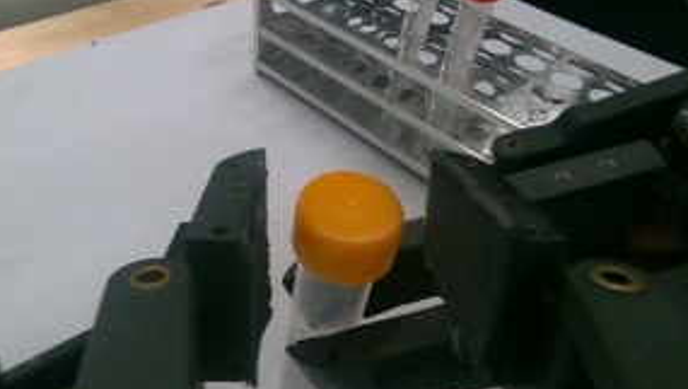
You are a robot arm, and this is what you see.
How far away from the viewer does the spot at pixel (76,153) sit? 32.0 centimetres
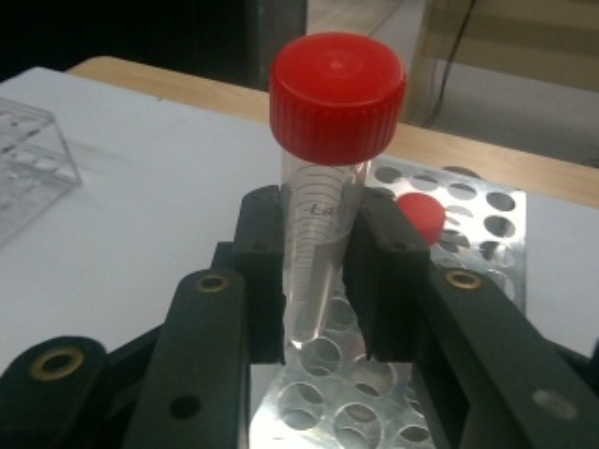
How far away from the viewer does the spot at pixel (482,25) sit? 126.6 centimetres
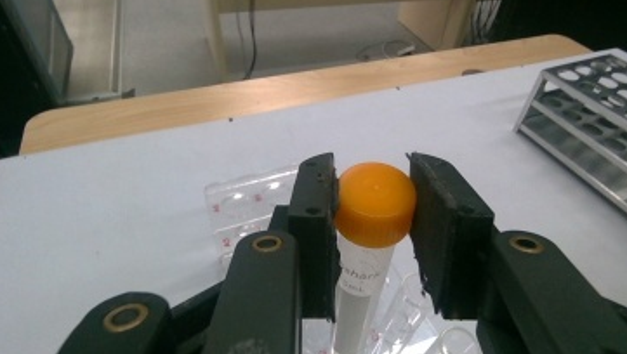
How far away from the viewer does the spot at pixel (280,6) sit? 145.5 centimetres
